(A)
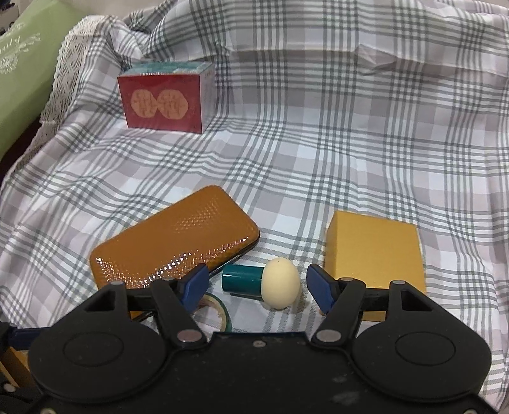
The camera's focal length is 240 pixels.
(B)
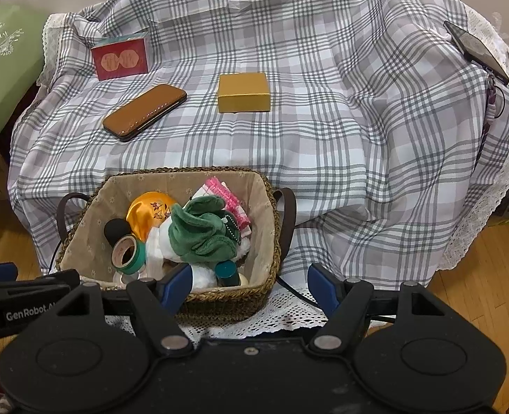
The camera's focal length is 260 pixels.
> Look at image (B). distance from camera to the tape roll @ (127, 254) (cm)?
Approximately 29.1 cm.
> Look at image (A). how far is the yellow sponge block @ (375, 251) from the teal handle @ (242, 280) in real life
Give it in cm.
Approximately 10.6 cm.
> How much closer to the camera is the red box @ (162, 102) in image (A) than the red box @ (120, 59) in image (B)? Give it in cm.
19.1 cm.
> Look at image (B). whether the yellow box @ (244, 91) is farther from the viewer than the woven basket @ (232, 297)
Yes.
